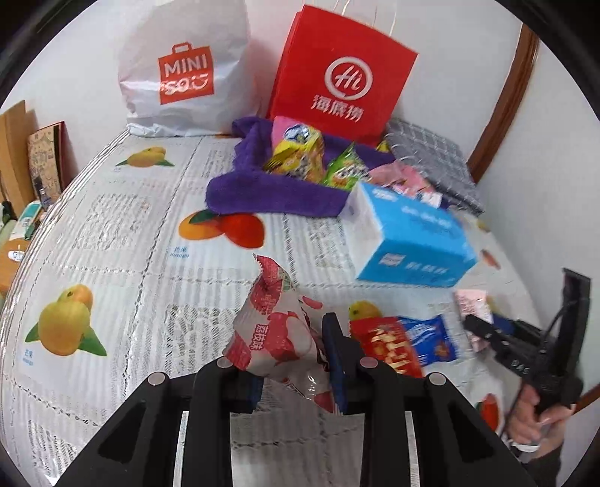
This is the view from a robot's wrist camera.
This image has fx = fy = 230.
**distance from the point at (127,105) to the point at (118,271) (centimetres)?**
32.4 cm

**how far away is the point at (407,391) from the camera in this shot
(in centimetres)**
6.5 cm

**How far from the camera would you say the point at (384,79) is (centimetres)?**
29.9 cm

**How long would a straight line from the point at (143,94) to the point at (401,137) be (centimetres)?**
53.5 cm

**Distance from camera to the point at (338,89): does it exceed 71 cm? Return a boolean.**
false

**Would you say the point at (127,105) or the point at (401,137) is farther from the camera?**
the point at (401,137)

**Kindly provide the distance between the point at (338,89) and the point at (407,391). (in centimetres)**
42.9 cm

